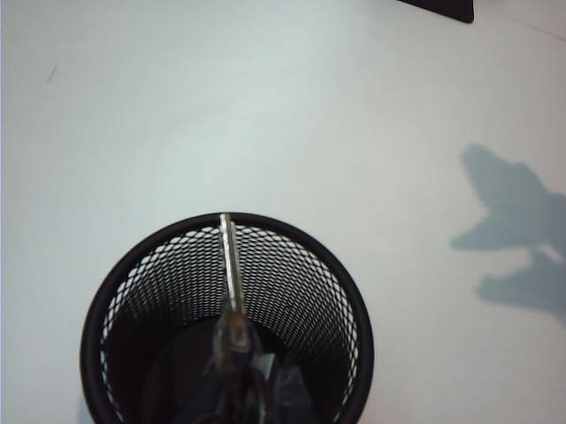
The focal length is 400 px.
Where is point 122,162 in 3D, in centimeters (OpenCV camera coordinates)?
(-11.6, -3.5, 27.7)

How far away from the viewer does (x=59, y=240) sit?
0.773 feet

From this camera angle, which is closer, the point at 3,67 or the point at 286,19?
the point at 3,67

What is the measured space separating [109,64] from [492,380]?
1.181 feet

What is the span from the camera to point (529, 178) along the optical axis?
35.2cm

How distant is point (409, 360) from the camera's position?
0.234 metres

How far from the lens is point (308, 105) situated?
13.86 inches

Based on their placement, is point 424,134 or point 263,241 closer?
point 263,241

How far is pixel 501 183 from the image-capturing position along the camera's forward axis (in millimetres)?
341

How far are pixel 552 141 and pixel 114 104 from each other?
396 mm

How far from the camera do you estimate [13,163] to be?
0.259 metres

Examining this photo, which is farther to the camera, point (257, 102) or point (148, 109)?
point (257, 102)

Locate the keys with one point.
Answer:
[233,299]

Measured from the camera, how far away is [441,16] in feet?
1.644

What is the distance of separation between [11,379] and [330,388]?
154mm

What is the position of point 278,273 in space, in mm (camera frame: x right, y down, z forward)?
(-5, 26, 171)

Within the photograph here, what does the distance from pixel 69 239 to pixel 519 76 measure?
473 mm

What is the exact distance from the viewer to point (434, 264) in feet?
0.913
